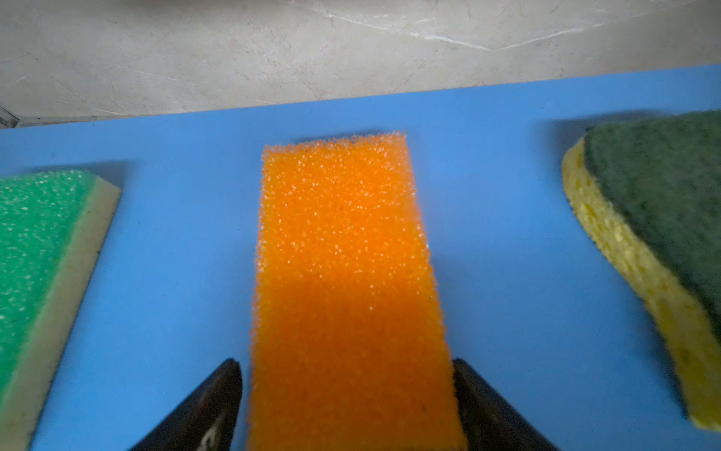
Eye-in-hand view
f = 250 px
Prompt: which is deeper pixel (561, 57) or pixel (189, 188)
Response: Pixel (561, 57)

Prompt: Would pixel (408, 310) be more than 6 centimetres from the camera in this shot? (Y/N)
Response: Y

Prompt: Could you work out the distance between pixel (257, 194) and pixel (246, 148)? Measure in cm. No need to be exact. Don't use digits.
Response: Three centimetres

Prompt: which one is more distant pixel (145, 390) or pixel (472, 136)
Response: Pixel (472, 136)

Prompt: distance camera pixel (246, 148)
Measure in cm. No need to be exact. Don't use digits.
Response: Fifteen centimetres

Prompt: Could you check if pixel (257, 194) is closer to the camera than 6 centimetres? (Y/N)
Response: N

